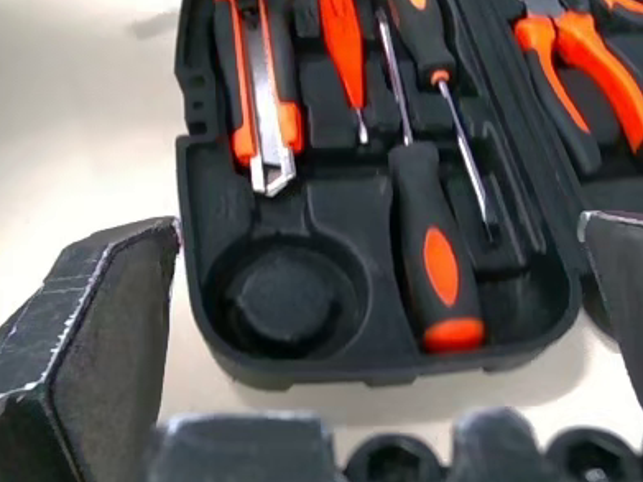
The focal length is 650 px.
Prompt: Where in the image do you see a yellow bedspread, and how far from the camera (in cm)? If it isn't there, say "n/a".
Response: n/a

Prompt: Looking at this photo, what's the depth of the thin red screwdriver in cm? If it isn't there, say "n/a".
Response: about 30.5 cm

